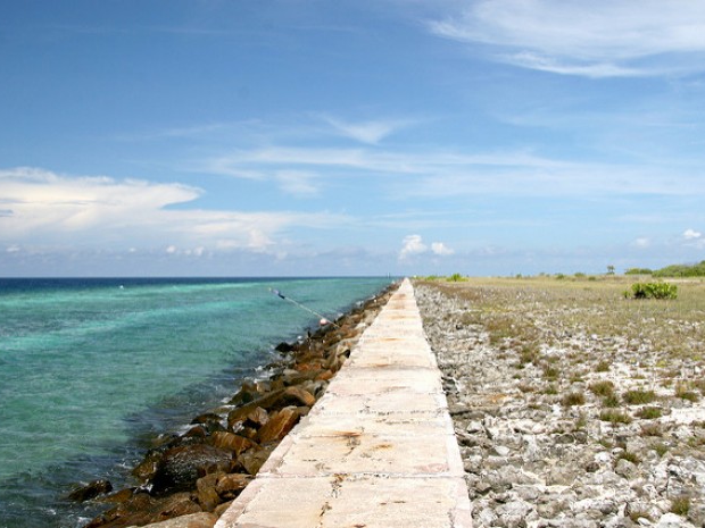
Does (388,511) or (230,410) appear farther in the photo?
(230,410)

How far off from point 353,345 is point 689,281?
2048 inches

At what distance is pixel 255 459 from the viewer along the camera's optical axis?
667 centimetres

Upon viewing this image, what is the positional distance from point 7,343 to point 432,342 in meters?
18.1

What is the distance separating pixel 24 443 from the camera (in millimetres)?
10157

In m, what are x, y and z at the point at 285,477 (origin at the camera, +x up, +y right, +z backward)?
(-1.85, -0.58, -5.36)

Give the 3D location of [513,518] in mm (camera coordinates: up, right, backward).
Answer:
(-1889, 1192, -4604)

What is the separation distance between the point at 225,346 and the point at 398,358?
12.4m

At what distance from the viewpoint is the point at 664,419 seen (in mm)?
7137

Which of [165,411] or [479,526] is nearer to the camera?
[479,526]

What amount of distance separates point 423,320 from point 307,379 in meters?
10.3

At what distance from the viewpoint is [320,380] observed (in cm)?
1115

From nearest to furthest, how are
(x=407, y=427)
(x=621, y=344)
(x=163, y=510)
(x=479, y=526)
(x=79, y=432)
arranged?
1. (x=479, y=526)
2. (x=163, y=510)
3. (x=407, y=427)
4. (x=79, y=432)
5. (x=621, y=344)

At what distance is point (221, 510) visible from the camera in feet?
17.4

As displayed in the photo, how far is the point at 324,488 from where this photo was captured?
503cm

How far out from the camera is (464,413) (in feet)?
25.2

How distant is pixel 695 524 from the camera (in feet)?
14.7

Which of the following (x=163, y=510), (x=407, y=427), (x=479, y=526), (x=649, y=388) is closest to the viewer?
(x=479, y=526)

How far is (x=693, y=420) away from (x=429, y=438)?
3107 millimetres

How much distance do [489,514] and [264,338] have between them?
2190 centimetres

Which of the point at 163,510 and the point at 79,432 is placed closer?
the point at 163,510

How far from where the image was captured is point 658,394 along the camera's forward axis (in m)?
8.40

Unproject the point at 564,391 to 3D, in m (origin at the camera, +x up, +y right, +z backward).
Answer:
(-1.81, 3.00, -8.81)
